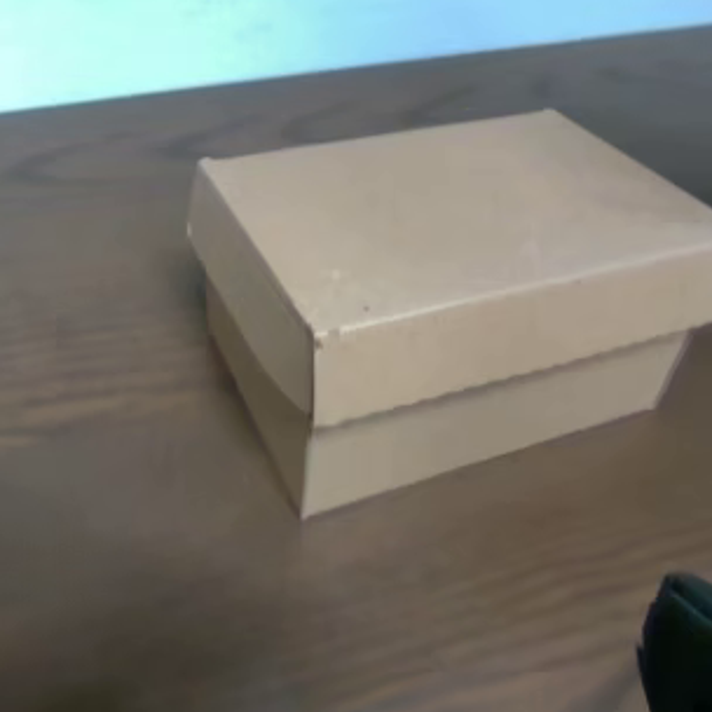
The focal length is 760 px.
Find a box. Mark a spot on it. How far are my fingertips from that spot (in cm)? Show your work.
Where the fingertips would meet: at (278, 614), depth ≈ 9.5 cm
Box: at (464, 272), depth ≈ 28.0 cm
Forward = object depth − fingertip depth = 28.0 − 9.5 = 18.5 cm
Right of the fingertips ≈ 6.7 cm
Down from the fingertips ≈ -6.0 cm
Straight-line distance = √(forward² + right² + down²) = √(18.5² + 6.7² + (-6.0)²) = 20.6 cm
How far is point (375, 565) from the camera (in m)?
0.310
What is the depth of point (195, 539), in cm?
31.7
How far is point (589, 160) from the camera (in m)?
0.355
